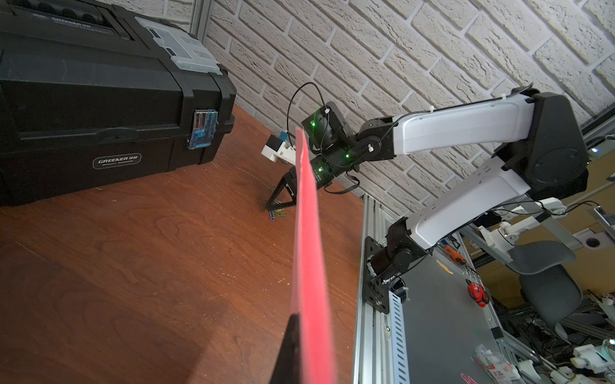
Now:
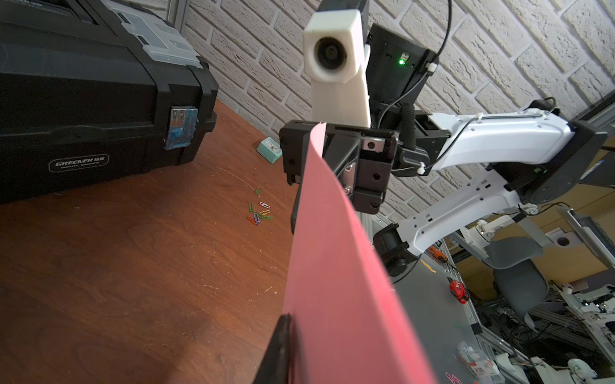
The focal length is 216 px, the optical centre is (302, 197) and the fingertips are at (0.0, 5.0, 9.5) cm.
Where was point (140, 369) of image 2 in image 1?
[166, 343]
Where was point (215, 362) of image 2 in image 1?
[231, 342]
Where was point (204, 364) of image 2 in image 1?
[222, 344]
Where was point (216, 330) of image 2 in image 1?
[233, 314]
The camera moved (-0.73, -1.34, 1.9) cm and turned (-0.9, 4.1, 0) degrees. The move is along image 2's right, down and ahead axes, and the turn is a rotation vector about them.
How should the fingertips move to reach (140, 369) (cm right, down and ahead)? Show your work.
Match in image 1: (166, 343)
Lens distortion: small
With the camera's turn undone = (166, 343) rotated by (0.9, -4.1, 0) degrees = (145, 345)
Disparity in y = 345 - 369 = -24 px
Pixels from centre = 345 - 197 = 148 px
Depth = (focal length * move down - pixels from centre * move ahead) / disparity = (216 * (-1.34) - 148 * 1.9) / (-24) = (-289.44 - 281.2) / (-24) = -570.64 / (-24) = 23.8 cm
Right of the camera ~ -18.0 cm
Down from the camera ~ 17.8 cm
Offset = (right, down, depth) - fingertips = (-18.0, 17.8, 23.8) - (0.0, 5.0, 9.5) = (-18.0, 12.8, 14.3) cm
Between the fingers? no
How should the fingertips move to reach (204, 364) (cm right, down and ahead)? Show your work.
Match in image 1: (222, 344)
Lens distortion: small
With the camera's turn undone = (222, 344) rotated by (0.9, -4.1, 0) degrees = (205, 343)
Disparity in y = 343 - 364 = -21 px
Pixels from centre = 343 - 197 = 146 px
Depth = (focal length * move down - pixels from centre * move ahead) / disparity = (216 * (-1.34) - 146 * 1.9) / (-21) = (-289.44 - 277.4) / (-21) = -566.84 / (-21) = 27.0 cm
Right of the camera ~ -12.3 cm
Down from the camera ~ 19.6 cm
Offset = (right, down, depth) - fingertips = (-12.3, 19.6, 27.0) - (0.0, 5.0, 9.5) = (-12.3, 14.6, 17.5) cm
Between the fingers? no
